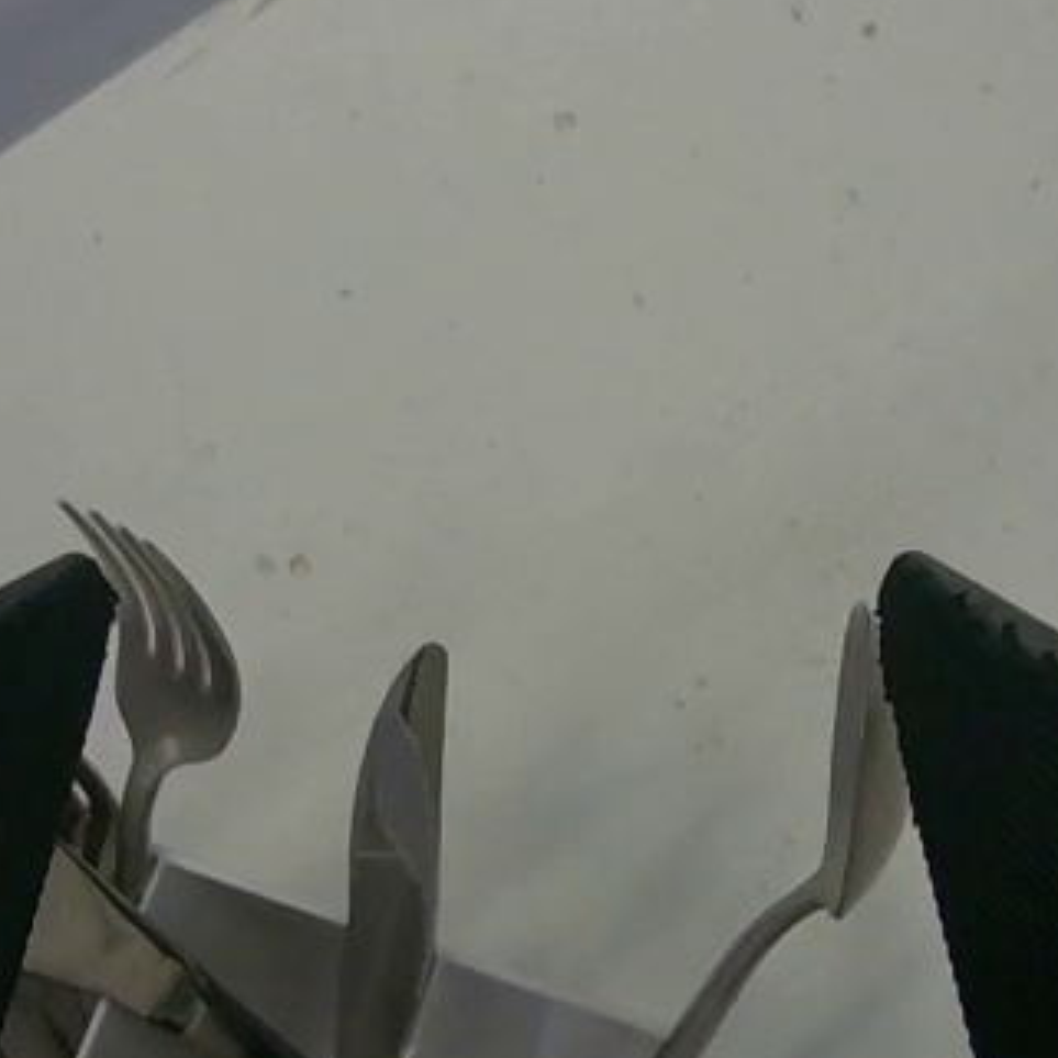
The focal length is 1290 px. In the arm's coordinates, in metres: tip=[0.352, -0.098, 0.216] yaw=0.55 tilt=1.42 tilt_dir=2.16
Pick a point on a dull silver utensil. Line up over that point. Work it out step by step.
Dull silver utensil: at (179, 683)
Going straight down, the gripper lands at: (711, 962)
Error right in the image ≈ -0.071 m
Error up in the image ≈ 0.025 m
Image right, in the arm's axes = (cos(yaw), sin(yaw)) = (cos(0.55), sin(0.55)) = (0.853, 0.523)
Image up, in the arm's axes = (-sin(yaw), cos(yaw)) = (-0.523, 0.853)
Move = error right · image right + error up · image up = -0.071 · (0.853, 0.523) + 0.025 · (-0.523, 0.853) = (-0.074, -0.016) m
Goal = tip + move = (0.352, -0.098) + (-0.074, -0.016) = (0.278, -0.114) m
Length of the move = √((-0.074)² + (-0.016)²) = 0.076 m
Lined up before the move (within 0.02 m)? 0.076 ≥ 0.02, so no
